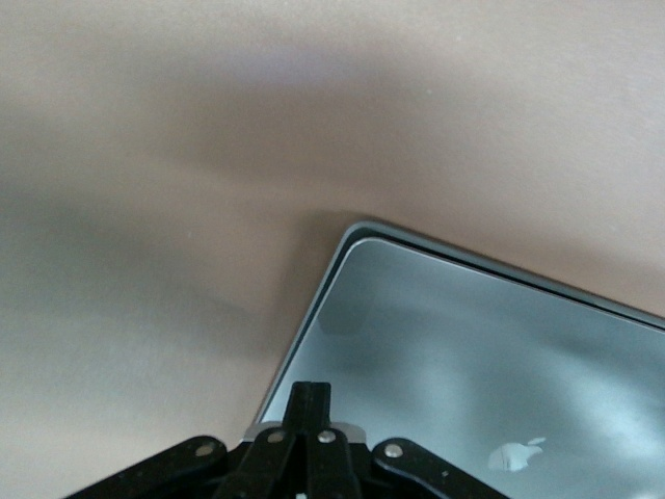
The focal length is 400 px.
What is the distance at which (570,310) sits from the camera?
0.197 meters

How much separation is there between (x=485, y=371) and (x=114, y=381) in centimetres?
19.2

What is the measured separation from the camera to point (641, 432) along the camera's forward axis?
0.262 meters

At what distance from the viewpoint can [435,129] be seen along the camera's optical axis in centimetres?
14.8

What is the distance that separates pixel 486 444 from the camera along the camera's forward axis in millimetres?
250

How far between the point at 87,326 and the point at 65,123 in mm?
93

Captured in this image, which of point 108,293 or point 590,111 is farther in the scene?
point 108,293

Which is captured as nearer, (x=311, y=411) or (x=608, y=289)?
(x=311, y=411)

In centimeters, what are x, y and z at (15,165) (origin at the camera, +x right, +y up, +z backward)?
(-11.4, 3.1, -14.1)

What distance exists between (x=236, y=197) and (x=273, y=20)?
0.062m

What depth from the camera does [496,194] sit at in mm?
164

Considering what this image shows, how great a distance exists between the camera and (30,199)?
148 mm

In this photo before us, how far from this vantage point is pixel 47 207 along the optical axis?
150 millimetres

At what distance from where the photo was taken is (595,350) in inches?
8.43

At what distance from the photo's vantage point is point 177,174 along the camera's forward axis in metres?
0.148

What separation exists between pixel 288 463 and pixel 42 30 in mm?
146

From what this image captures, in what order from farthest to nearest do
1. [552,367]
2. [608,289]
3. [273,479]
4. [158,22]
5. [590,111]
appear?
[552,367] > [608,289] > [590,111] > [158,22] > [273,479]

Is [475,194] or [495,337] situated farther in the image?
[495,337]

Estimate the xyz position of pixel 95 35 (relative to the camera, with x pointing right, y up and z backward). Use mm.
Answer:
(-74, 67, -123)

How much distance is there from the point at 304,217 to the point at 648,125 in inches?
5.44

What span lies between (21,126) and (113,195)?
0.114ft

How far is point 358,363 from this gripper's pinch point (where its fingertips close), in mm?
45

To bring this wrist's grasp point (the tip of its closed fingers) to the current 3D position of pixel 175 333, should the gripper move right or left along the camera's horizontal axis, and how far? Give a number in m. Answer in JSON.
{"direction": "left", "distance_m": 0.065}

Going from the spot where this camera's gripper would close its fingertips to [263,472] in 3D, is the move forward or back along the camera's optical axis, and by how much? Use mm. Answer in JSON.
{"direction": "back", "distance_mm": 69}

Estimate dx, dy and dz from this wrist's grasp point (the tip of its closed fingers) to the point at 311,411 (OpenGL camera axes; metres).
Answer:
(0.002, 0.009, 0.028)

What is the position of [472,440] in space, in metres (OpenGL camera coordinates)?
(0.084, -0.115, -0.247)

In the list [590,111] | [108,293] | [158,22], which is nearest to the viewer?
[158,22]
